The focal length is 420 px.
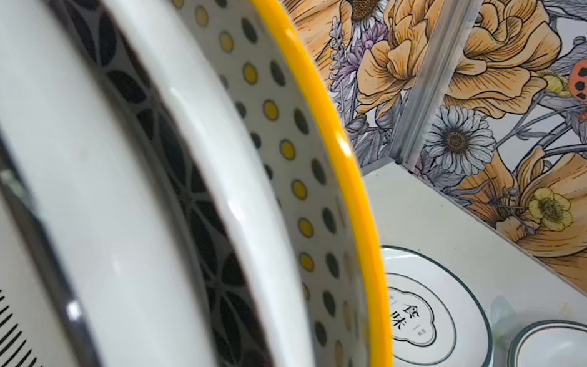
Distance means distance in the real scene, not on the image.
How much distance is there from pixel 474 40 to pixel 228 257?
0.757 metres

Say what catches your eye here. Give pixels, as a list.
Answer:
- racked plates [47,161]

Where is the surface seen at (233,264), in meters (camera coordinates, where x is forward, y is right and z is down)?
(0.074, -0.011, 0.013)

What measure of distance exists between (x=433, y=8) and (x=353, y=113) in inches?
7.61

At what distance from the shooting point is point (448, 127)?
820 millimetres

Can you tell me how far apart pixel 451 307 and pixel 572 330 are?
0.458 feet

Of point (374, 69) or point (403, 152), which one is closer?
point (374, 69)

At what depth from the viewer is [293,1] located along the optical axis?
488mm

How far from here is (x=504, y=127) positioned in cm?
74.9

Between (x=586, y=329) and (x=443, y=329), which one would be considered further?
(x=586, y=329)

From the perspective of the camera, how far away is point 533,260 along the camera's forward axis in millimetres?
717

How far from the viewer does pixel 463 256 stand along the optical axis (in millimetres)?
692

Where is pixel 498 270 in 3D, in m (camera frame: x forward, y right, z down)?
(0.685, 0.286, 0.115)

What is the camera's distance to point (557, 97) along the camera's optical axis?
68.1 centimetres

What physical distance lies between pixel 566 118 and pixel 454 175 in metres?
0.200

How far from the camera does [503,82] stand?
0.726 metres

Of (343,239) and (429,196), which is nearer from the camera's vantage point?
(343,239)

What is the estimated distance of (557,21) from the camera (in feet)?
2.127
